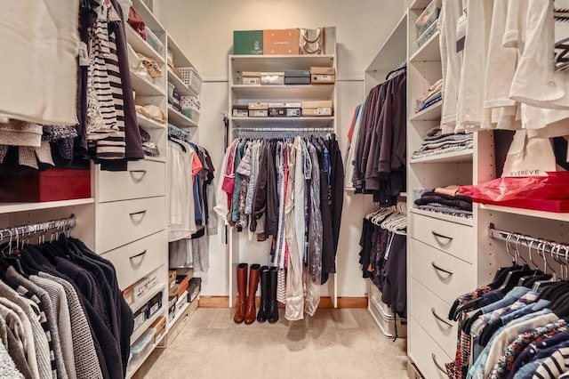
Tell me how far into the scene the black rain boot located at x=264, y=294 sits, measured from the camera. As far as I can tell, the black rain boot located at x=264, y=294 is 2.47 metres from the camera.
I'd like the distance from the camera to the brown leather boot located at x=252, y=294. Looking through the camera, the brown leather boot located at x=252, y=294 is about 2.46 metres away.
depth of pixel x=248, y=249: The distance between the lens and pixel x=248, y=249 is 2.71 metres.
